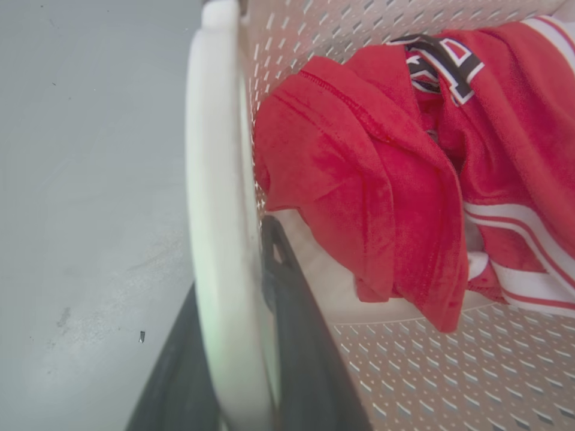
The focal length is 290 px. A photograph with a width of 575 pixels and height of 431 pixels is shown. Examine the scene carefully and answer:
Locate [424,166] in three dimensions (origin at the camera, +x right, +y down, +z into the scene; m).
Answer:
(0.081, -0.030, 0.182)

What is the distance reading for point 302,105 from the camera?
172 millimetres

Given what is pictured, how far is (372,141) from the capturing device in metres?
0.182

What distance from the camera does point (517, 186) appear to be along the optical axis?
0.608 feet

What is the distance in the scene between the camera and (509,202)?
18.7 centimetres

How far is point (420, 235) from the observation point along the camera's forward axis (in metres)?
0.186

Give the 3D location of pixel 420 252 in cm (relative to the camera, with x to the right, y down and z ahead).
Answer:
(8.0, 2.2, 18.7)

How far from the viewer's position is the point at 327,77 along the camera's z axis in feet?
0.577

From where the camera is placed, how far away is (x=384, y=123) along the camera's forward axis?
174 mm

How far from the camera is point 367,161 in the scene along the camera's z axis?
0.171m

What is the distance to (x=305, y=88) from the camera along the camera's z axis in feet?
0.573

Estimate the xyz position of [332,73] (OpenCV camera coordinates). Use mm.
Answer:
(27, -85, 177)
